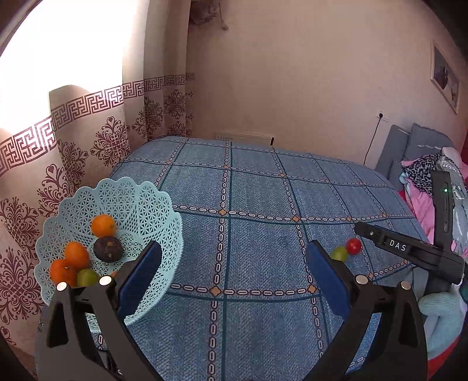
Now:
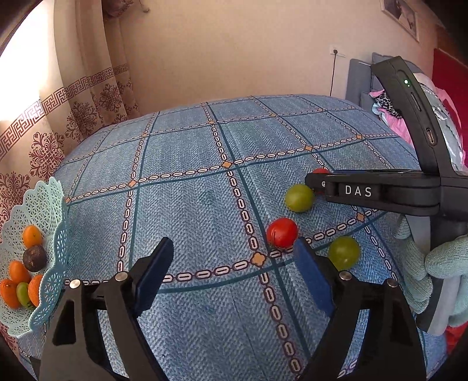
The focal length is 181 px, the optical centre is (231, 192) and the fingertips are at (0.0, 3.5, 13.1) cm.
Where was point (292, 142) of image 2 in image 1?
[339, 211]
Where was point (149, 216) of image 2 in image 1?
[241, 245]
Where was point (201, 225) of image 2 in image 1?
[279, 260]
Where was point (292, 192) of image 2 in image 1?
[337, 250]
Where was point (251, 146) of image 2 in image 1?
[313, 209]
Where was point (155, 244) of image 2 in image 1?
[247, 267]
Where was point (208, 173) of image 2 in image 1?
[283, 222]
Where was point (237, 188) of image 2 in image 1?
[302, 239]
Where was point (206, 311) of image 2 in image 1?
[278, 316]
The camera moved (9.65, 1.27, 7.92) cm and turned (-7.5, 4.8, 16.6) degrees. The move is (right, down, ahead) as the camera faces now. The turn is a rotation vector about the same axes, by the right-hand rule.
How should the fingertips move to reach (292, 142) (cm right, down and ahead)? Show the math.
Same point in image 1: (339, 211)
Lens distortion: too large to triangulate
Depth by eye ~ 26.0 cm
Right of the camera ~ 9.3 cm
Down from the camera ~ -7.6 cm
From the fingertips = (right, down, depth) - fingertips = (9.3, -7.6, 26.0) - (0.0, 3.5, 13.1) = (9.3, -11.1, 12.9) cm
Between the fingers? no
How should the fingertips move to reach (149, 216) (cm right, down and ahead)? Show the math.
Same point in image 1: (241, 245)
Lens distortion: too large to triangulate
Depth by eye ~ 17.6 cm
Right of the camera ~ -8.7 cm
Down from the camera ~ 2.5 cm
From the fingertips = (right, down, depth) - fingertips = (-8.7, 2.5, 17.6) - (0.0, 3.5, 13.1) = (-8.7, -1.0, 4.5) cm
Between the fingers? no
